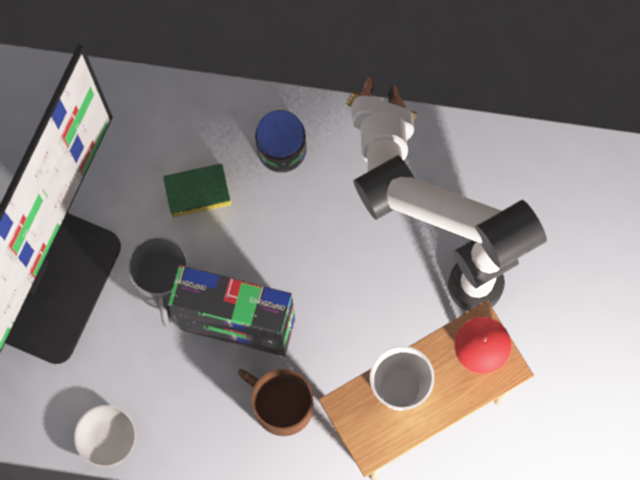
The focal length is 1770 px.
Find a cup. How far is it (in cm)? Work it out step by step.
Position in the image: (402, 377)
Edge pixels: (370, 378), (433, 378)
Apparent size = 433 - 370 = 63 px
Physical size ≈ 8.3 cm
Distance = focal length · physical size / apparent size = 1770 · 8.3 / 63 = 233.2 cm
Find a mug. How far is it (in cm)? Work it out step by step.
Position in the image: (156, 271)
Edge pixels: (145, 302), (168, 238)
Apparent size = √((168 - 145)² + (302 - 238)²) = 68 px
Physical size ≈ 10.2 cm
Distance = focal length · physical size / apparent size = 1770 · 10.2 / 68 = 265.5 cm
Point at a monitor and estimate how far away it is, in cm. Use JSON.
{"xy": [42, 231], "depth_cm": 252.5}
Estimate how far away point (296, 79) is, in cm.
362.8
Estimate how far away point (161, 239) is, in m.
2.594
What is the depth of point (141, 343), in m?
2.657
